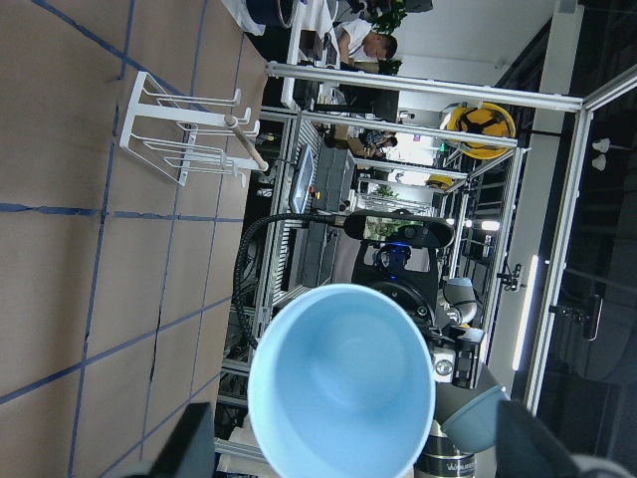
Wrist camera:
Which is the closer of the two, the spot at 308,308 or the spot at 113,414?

Should be the spot at 308,308.

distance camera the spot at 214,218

117 cm.

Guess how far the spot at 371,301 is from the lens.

20 cm or so.

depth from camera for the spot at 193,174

About 101 cm from the camera.

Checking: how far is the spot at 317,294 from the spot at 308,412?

Close to 6 cm.

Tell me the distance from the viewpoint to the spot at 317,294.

I'd say 20 cm.

